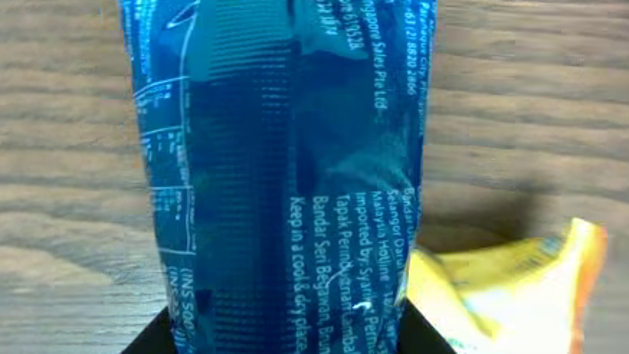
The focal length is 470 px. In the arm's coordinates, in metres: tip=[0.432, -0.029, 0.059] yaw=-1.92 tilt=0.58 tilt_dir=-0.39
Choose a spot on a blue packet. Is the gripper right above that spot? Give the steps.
Blue packet: pixel (285, 157)
Where the gripper would land: (284, 293)
Error right in the picture ≈ -0.001 m
Error up in the picture ≈ 0.026 m
Picture right, in the arm's axes = (cos(yaw), sin(yaw)) = (cos(-1.92), sin(-1.92)) = (-0.342, -0.940)
Picture up, in the arm's axes = (-sin(yaw), cos(yaw)) = (0.940, -0.342)
Move = error right × picture right + error up × picture up = -0.001 × (-0.342, -0.940) + 0.026 × (0.940, -0.342) = (0.025, -0.008) m
Target = tip + move = (0.432, -0.029) + (0.025, -0.008) = (0.457, -0.037) m
Length of the move = √(0.025² + (-0.008)²) = 0.026 m
Lined up (within 0.02 m)? 0.026 ≥ 0.02, so no
